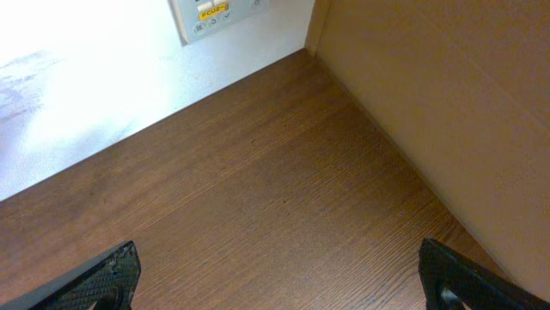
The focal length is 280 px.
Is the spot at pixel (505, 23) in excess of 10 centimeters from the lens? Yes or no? yes
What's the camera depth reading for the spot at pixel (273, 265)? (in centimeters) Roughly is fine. 39
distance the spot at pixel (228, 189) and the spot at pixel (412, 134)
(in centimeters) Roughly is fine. 31
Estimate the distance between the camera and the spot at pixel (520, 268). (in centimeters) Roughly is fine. 40
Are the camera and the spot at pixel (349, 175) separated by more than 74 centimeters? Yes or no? no
